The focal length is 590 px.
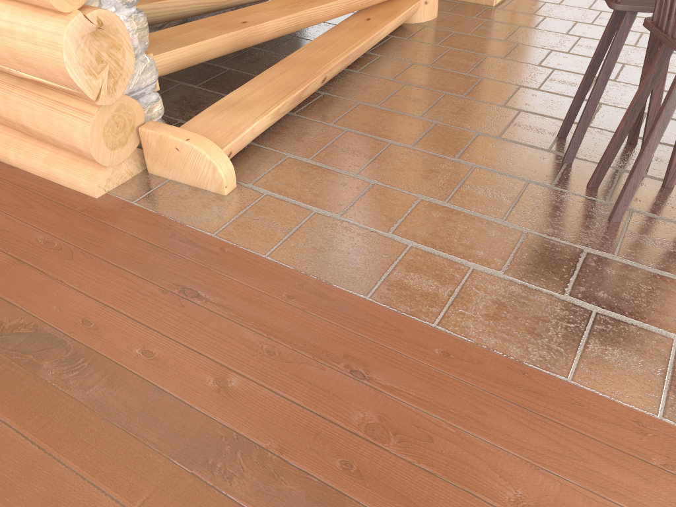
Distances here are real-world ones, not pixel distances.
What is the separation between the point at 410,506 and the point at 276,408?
0.54 m

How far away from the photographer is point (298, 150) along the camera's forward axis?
3360mm

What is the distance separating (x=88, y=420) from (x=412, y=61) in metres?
3.48

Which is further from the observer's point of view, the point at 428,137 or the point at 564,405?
the point at 428,137

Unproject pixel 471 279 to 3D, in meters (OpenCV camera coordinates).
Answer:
(0.57, 0.11, 2.50)

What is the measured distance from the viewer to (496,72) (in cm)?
426

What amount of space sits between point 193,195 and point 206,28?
49.1 inches

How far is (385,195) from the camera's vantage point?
3.00m

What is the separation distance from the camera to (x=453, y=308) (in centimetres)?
236

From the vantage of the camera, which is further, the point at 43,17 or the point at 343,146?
the point at 343,146

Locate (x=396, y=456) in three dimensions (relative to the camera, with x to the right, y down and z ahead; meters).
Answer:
(0.18, 0.64, 1.84)

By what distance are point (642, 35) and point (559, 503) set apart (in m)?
4.50

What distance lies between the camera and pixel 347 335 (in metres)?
2.24

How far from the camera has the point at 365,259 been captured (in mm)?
2597

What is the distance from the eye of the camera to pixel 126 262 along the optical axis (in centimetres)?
257

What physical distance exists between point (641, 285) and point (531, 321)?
56cm

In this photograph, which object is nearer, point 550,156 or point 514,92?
point 550,156

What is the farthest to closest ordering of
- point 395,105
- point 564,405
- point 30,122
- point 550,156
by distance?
1. point 395,105
2. point 550,156
3. point 30,122
4. point 564,405

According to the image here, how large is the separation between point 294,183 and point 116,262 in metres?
0.99

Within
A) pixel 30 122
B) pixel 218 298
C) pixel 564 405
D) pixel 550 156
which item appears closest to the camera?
pixel 564 405

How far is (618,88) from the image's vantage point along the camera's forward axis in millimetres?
4058

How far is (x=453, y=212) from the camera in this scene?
288 centimetres

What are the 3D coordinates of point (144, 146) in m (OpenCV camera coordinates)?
(-1.00, -0.56, 3.04)
